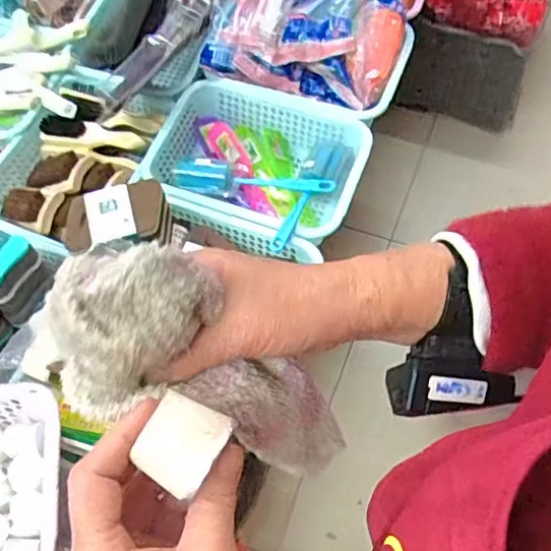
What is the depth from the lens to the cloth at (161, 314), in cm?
32.1
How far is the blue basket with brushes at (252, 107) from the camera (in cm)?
93.6
